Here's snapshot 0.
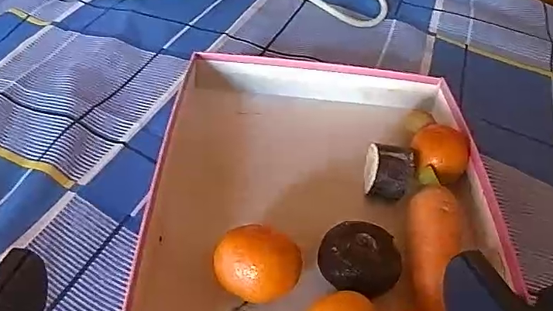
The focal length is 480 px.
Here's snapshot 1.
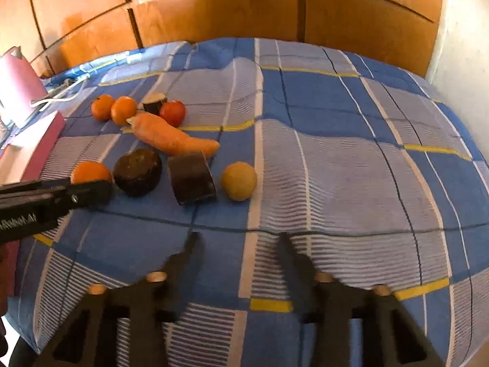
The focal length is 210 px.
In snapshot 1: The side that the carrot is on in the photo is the left.
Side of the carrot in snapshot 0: right.
